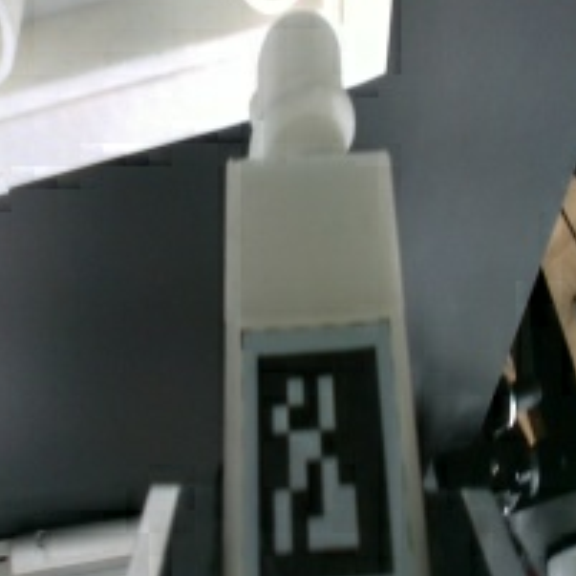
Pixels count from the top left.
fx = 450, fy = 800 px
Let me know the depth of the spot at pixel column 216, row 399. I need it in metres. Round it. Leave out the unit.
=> 0.37
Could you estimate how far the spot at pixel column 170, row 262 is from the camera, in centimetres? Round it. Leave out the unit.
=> 29
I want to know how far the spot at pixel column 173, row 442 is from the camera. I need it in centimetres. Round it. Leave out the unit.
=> 40
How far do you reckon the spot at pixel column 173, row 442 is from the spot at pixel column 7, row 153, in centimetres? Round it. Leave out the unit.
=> 23
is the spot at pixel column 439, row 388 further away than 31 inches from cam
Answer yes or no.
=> no
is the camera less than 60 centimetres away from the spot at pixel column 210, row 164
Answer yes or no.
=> yes
